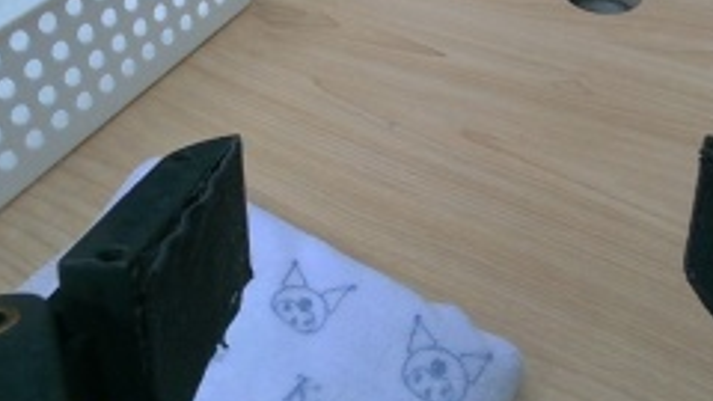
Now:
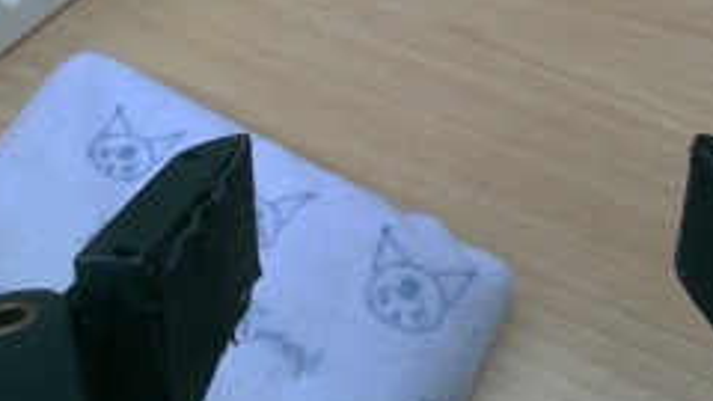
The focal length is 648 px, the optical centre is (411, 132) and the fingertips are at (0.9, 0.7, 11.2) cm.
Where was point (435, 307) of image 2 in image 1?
[459, 385]
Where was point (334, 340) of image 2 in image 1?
out of view
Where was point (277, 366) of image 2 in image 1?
out of view
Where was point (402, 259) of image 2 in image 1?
[431, 343]
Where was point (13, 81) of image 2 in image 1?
[82, 176]
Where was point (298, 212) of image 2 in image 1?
[343, 301]
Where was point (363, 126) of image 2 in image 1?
[391, 222]
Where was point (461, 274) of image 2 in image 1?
[481, 356]
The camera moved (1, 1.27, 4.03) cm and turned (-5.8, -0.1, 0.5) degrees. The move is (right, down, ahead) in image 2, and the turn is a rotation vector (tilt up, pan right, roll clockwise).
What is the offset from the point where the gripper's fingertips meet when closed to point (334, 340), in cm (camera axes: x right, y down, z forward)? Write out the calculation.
Match in image 1: out of view, so can't triangulate
Depth ≈ 16.3 cm
Right of the camera = (x - centre x) * depth / focal length = (334 - 411) * 16.3 / 648 = -1.9 cm
Down from the camera = (y - centre y) * depth / focal length = (340 - 132) * 16.3 / 648 = 5.2 cm
Offset = (right, down, depth) - fingertips = (-1.9, 5.2, 16.3) - (0.9, 0.7, 11.2) = (-2.8, 4.5, 5.1) cm
Would the fingertips close on that exact spot? no
